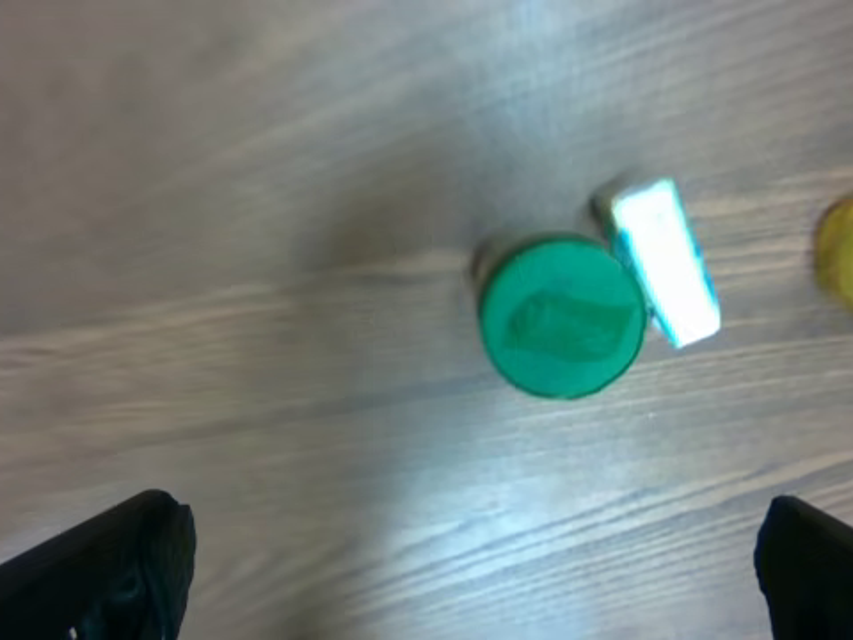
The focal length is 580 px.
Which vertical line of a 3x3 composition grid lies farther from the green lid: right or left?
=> left
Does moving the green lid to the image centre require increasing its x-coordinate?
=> no
